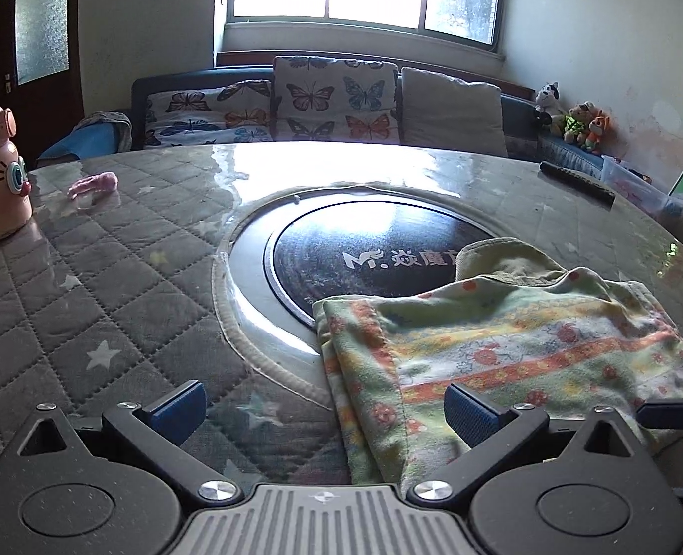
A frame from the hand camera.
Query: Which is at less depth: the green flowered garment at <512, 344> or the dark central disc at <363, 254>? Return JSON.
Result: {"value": "green flowered garment"}
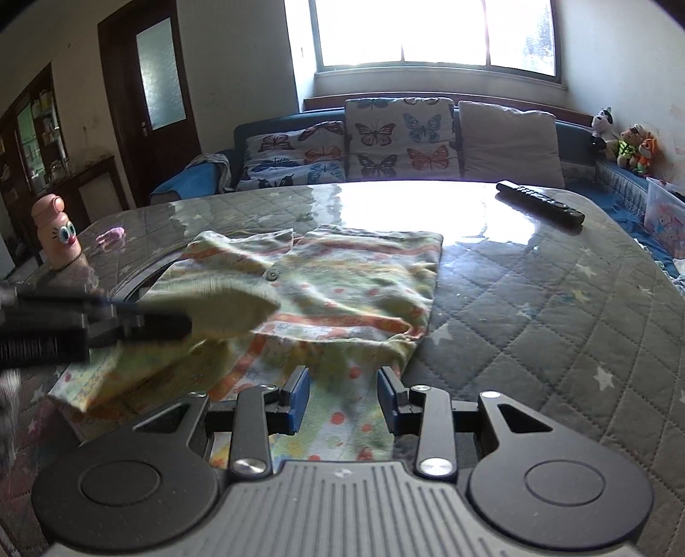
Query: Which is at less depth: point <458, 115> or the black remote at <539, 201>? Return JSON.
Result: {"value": "black remote at <539, 201>"}
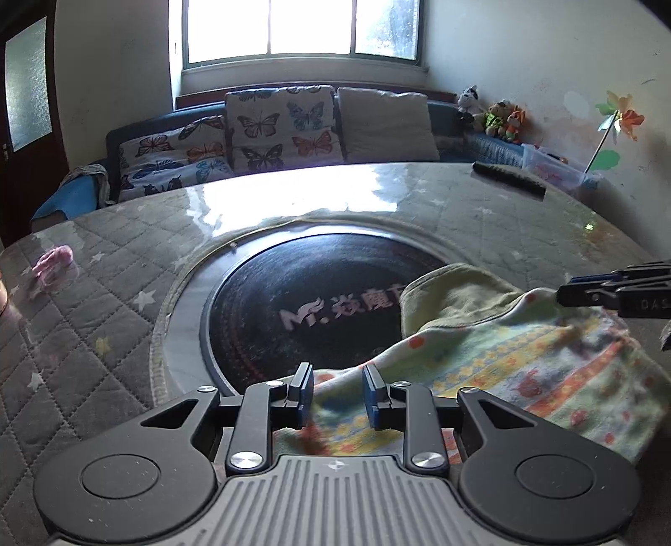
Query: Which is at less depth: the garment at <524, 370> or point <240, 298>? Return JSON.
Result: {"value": "garment at <524, 370>"}
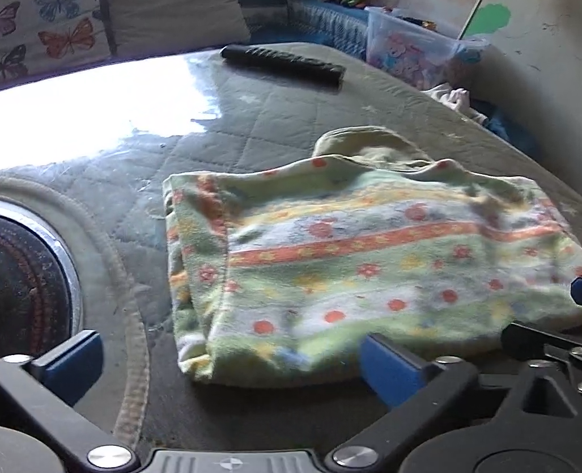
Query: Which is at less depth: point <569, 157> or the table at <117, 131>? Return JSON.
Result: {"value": "table at <117, 131>"}
